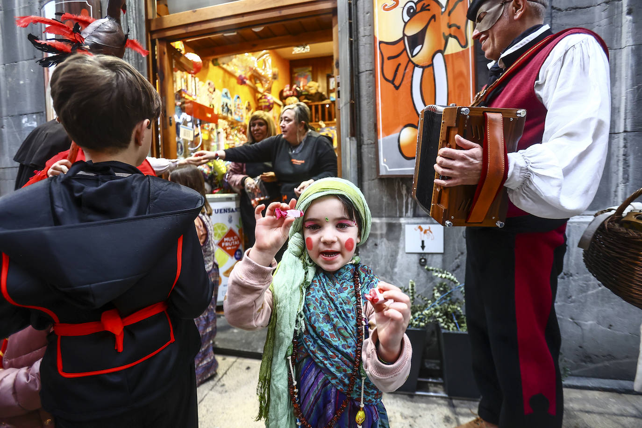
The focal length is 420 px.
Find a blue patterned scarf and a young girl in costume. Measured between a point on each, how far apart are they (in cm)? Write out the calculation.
Blue patterned scarf: pixel (336, 326), depth ≈ 101.2 cm
Young girl in costume: pixel (211, 267), depth ≈ 199.4 cm
Offset in the image plane ≈ 56.3 cm
Depth offset = 199.4 - 101.2 = 98.2 cm
Distance = √(offset in the image plane² + depth offset²) = √(56.3² + 98.2²) = 113.2 cm
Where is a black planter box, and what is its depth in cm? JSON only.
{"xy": [458, 365], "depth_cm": 173.7}
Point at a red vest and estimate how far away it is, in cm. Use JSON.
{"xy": [527, 91], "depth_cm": 112.3}
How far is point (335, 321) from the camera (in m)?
1.013
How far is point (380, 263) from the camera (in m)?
2.148
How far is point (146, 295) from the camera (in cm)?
85.0
